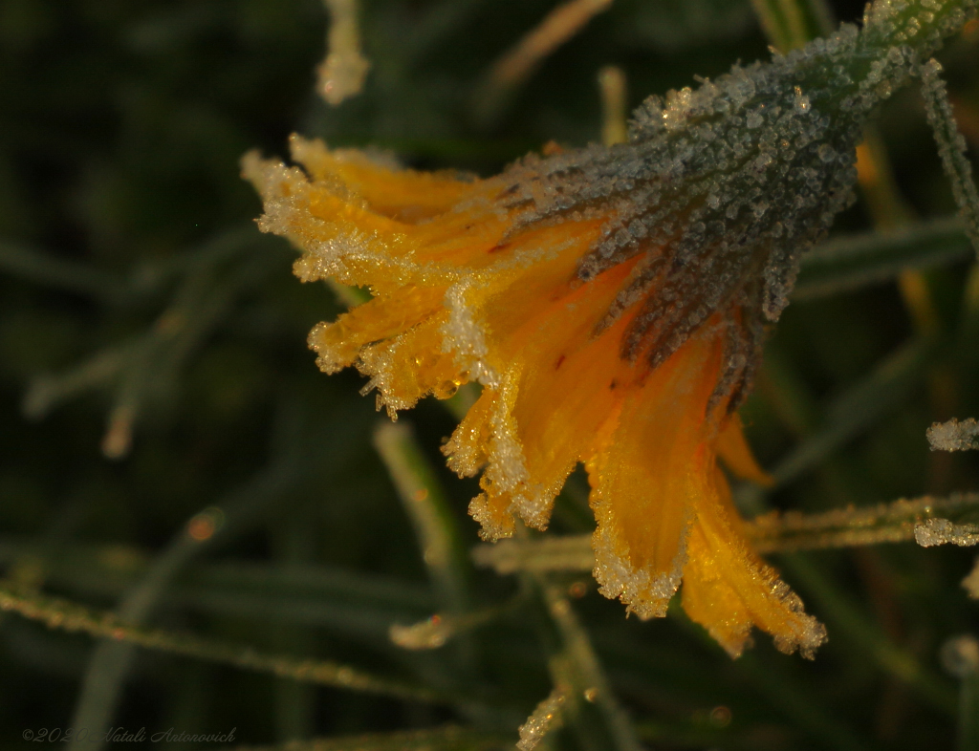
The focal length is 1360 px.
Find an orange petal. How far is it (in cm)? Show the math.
Location: (654, 481)
Edges: (628, 608), (691, 339)
Size in pixels = √((691 - 628)² + (608 - 339)²) = 276 px
Real size ≈ 1.1 cm
Distance from the camera = focal length × real size / size in pixels = 1360 × 1.1 / 276 = 5.4 cm
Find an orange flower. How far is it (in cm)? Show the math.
Location: (543, 376)
Edges: (293, 146), (821, 631)
Size in pixels = √((821 - 293)² + (631 - 146)²) = 717 px
Real size ≈ 2.8 cm
Distance from the camera = focal length × real size / size in pixels = 1360 × 2.8 / 717 = 5.3 cm
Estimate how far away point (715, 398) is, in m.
0.056
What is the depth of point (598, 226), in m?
0.056
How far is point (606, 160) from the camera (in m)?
0.057
